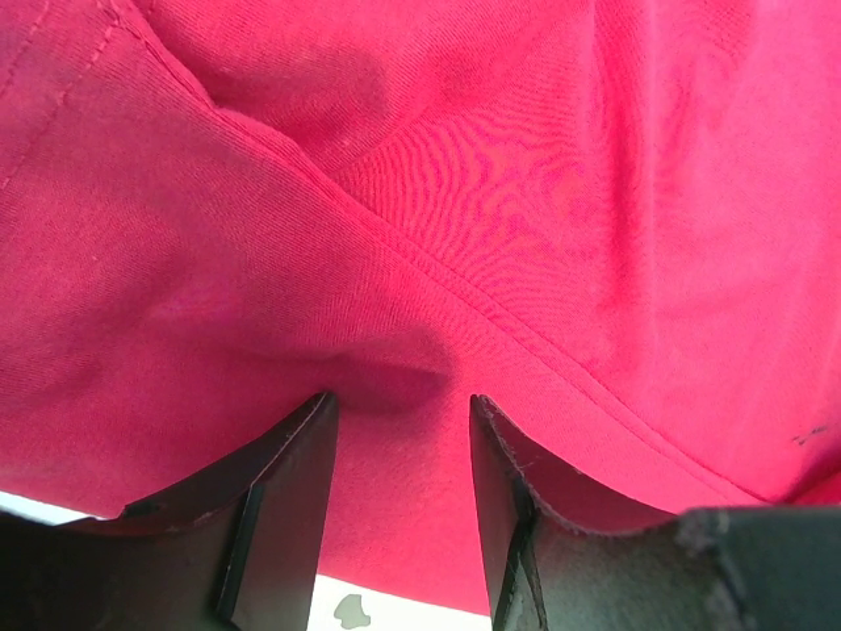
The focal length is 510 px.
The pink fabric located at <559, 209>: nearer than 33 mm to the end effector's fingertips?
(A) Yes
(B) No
(B) No
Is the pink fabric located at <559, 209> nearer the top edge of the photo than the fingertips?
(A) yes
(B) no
(A) yes
